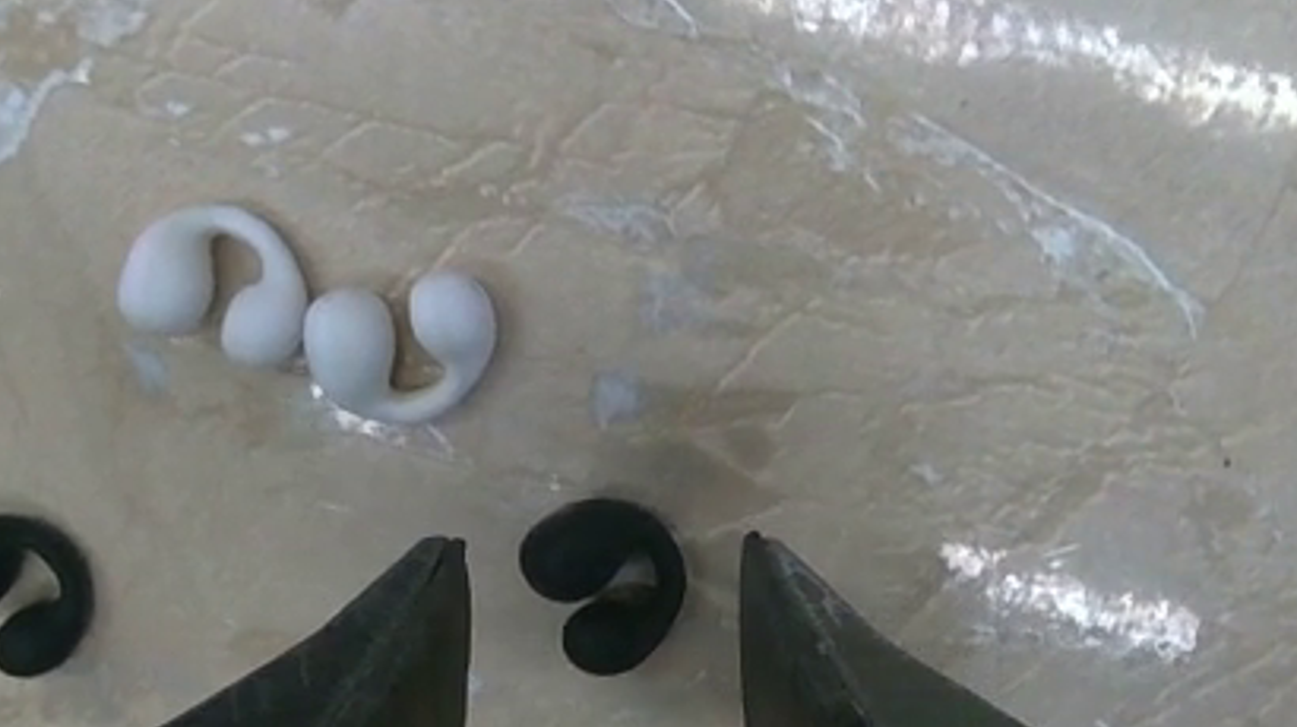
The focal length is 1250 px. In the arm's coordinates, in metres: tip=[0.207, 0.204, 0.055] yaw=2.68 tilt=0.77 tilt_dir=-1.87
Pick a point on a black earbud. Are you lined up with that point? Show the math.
Black earbud: at (577, 554)
Where the gripper would land if lowered vertically: (644, 508)
Error right in the picture ≈ -0.009 m
Error up in the picture ≈ -0.007 m
Picture right, in the arm's axes = (cos(yaw), sin(yaw)) = (cos(2.68), sin(2.68)) = (-0.895, 0.445)
Picture up, in the arm's axes = (-sin(yaw), cos(yaw)) = (-0.445, -0.895)
Move = error right × picture right + error up × picture up = -0.009 × (-0.895, 0.445) + (-0.007) × (-0.445, -0.895) = (0.011, 0.002) m
Goal = tip + move = (0.207, 0.204) + (0.011, 0.002) = (0.218, 0.206) m
Length of the move = √(0.011² + 0.002²) = 0.011 m
Lined up (within 0.02 m)? 0.011 < 0.02, so yes
